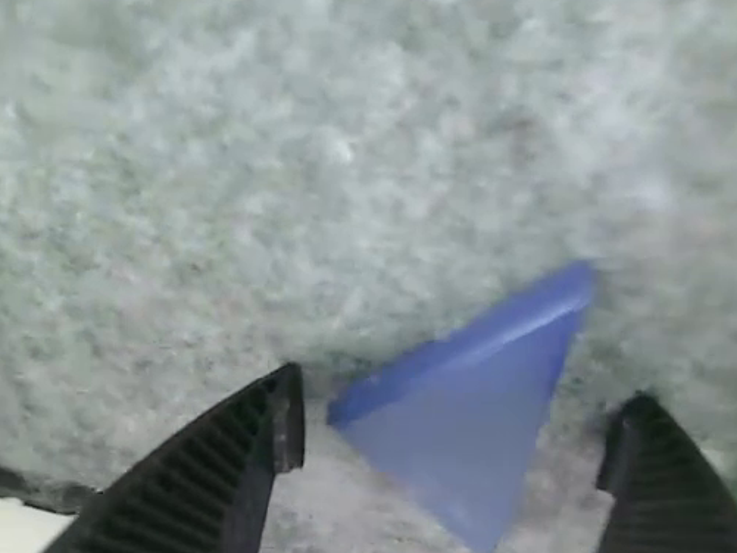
What's the z-distance of the blue triangle seen at (x=477, y=415) from the camera?
A. 111 mm
B. 32 mm
C. 60 mm
A.
Order point (x=721, y=236) and point (x=212, y=364) by distance to the camera: which is closest?
A. point (x=212, y=364)
B. point (x=721, y=236)
B.
Calculate the distance from the blue triangle seen at (x=477, y=415) to point (x=111, y=172).
A. 33 mm
B. 302 mm
C. 145 mm
D. 69 mm
D.
Which has the lower depth value, point (x=453, y=33) or point (x=325, y=425)?
A. point (x=453, y=33)
B. point (x=325, y=425)
A.
how far away is point (x=721, y=236) from point (x=453, y=33)
A. 45 mm
B. 21 mm
C. 97 mm
D. 10 mm
A.
How far is point (x=212, y=364) to point (x=325, y=425)?
A. 24 mm
B. 38 mm
A.
Next: point (x=389, y=102) or point (x=317, y=305), which is closer to the camera?
A. point (x=389, y=102)
B. point (x=317, y=305)
A.
